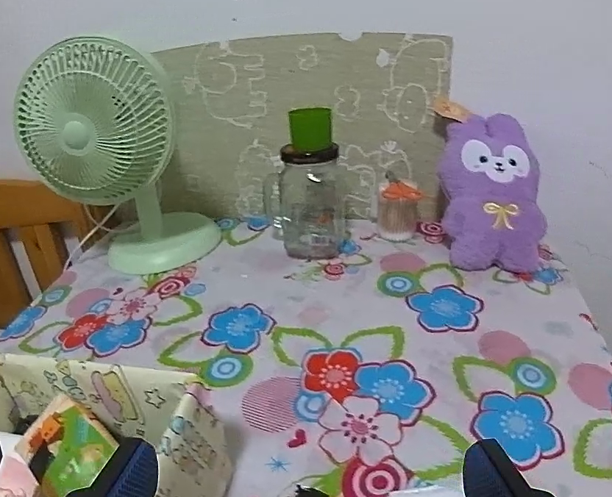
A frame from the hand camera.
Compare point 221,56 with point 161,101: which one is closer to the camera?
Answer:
Point 161,101 is nearer.
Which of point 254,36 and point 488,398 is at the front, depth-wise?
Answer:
Point 488,398.
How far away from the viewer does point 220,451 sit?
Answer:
Close to 26.3 centimeters.
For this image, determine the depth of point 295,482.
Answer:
I'd say 28.3 centimeters.
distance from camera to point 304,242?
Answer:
Around 56.0 centimeters.
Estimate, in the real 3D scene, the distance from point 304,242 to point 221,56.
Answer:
Just about 30.8 centimeters.
